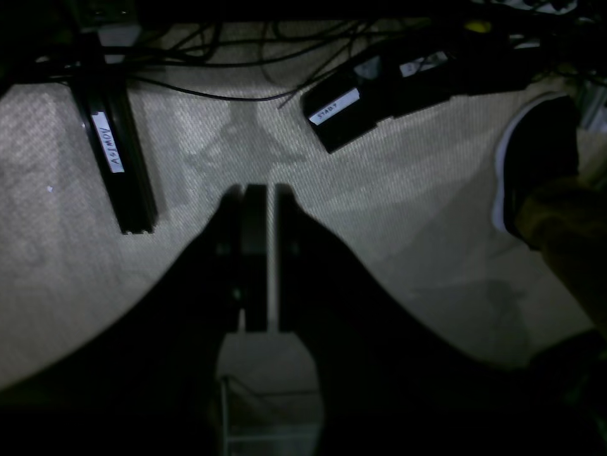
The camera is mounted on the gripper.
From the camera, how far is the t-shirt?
I can't see the t-shirt here.

Locate a similar black labelled bar and estimate the distance from the camera (m).
(114, 151), 0.520 meters

Which object lies further away from the lens, the point at (394, 251) or the shoe?
The point at (394, 251) is more distant.

Give a pixel on a white label, and its distance along the optical axis in m.
(334, 107), 0.556 meters

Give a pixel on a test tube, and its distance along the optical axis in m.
This photo doesn't show any test tube.

